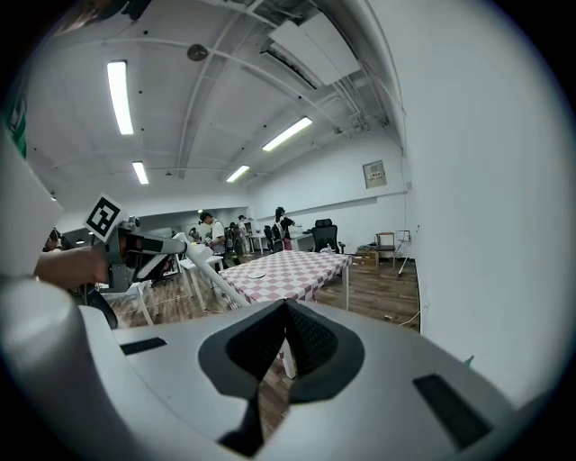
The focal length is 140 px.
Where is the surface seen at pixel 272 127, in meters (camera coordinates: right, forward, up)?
(-0.323, 2.536, 2.346)

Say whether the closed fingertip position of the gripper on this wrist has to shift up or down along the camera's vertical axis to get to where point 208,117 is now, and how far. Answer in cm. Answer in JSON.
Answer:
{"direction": "up", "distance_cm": 232.5}

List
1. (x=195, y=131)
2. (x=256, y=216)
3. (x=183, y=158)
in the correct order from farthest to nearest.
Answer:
1. (x=256, y=216)
2. (x=183, y=158)
3. (x=195, y=131)

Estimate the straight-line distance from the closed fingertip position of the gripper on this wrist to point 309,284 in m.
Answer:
0.814

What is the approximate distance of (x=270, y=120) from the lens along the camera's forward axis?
2419 millimetres

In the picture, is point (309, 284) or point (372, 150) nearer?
point (309, 284)

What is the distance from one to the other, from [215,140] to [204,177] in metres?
2.166

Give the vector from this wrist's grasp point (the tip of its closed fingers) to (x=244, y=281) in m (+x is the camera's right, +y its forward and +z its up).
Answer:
(-0.340, 0.945, -0.332)

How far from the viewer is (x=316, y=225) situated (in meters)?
2.750

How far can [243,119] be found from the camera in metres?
2.256

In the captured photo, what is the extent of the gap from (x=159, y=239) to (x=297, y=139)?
3.681 meters

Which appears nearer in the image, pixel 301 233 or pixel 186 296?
pixel 186 296

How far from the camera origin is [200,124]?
2048 mm

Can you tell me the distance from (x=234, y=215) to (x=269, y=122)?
4.126m

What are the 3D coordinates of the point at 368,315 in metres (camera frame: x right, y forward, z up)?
(0.928, 1.280, -0.927)

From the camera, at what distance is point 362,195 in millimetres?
2801

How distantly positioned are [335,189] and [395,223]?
1.612m

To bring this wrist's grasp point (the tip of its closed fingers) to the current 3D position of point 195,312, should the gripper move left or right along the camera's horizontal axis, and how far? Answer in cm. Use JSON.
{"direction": "left", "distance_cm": 143.7}

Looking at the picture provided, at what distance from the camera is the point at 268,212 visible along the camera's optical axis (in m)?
5.198

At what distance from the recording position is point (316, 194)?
11.872 ft

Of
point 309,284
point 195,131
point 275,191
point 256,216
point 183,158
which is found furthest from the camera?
point 256,216

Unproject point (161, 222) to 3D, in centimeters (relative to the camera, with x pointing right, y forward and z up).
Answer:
(-453.6, 389.5, 41.2)

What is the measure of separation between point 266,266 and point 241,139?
10.787 feet

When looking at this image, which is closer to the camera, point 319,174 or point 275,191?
point 319,174

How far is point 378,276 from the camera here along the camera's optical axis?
2.071 metres

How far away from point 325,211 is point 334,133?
1.913m

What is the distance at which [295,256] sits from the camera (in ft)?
5.235
